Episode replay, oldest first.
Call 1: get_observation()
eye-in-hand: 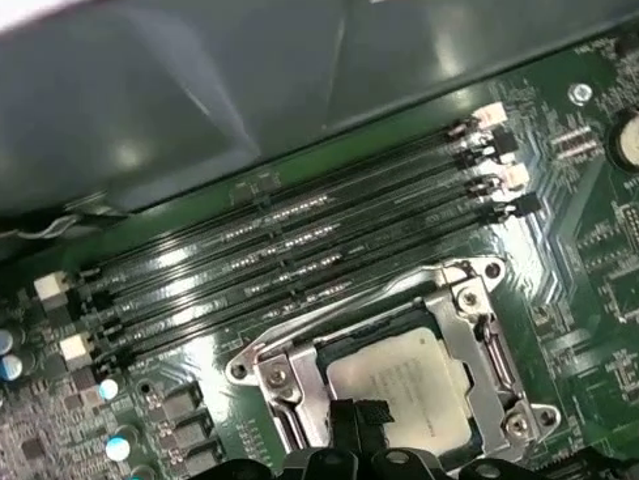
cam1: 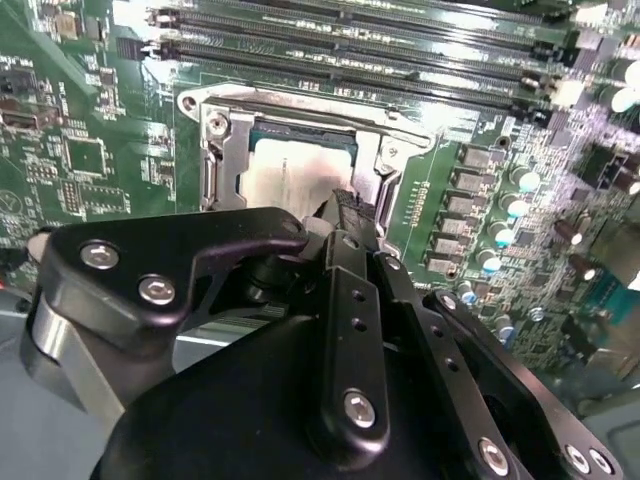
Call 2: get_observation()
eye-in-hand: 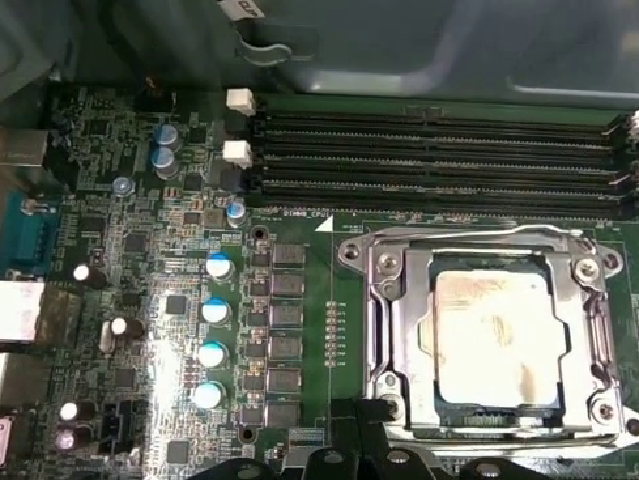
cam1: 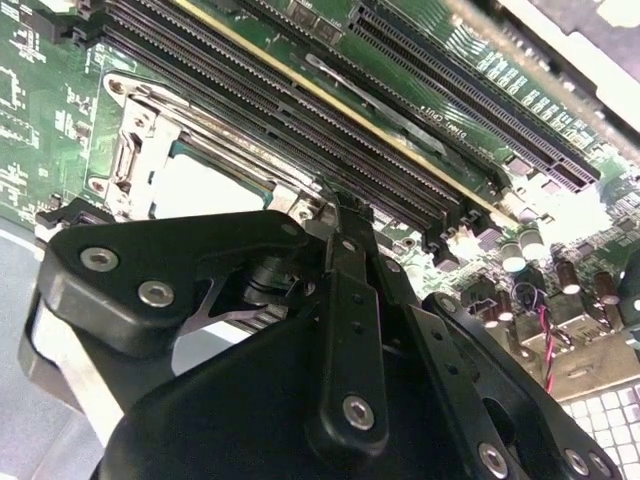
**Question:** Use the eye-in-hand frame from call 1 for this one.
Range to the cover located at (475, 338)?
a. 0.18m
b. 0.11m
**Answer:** a. 0.18m

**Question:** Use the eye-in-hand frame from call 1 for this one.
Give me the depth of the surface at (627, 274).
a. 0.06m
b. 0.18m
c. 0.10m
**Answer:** b. 0.18m

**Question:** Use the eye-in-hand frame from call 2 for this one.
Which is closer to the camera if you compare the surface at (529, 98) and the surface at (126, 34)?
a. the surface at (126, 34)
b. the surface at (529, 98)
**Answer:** a. the surface at (126, 34)

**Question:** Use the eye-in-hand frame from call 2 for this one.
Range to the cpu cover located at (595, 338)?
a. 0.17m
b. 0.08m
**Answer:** a. 0.17m

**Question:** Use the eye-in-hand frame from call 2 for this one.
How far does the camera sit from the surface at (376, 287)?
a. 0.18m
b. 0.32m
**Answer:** a. 0.18m

